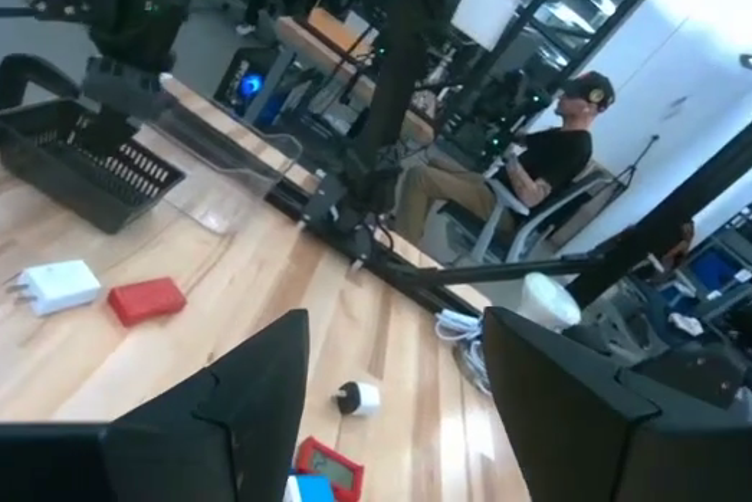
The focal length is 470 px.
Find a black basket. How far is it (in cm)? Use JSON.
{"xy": [79, 184], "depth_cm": 45.2}
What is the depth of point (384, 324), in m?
0.67
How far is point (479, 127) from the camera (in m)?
2.83
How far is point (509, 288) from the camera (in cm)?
77.6
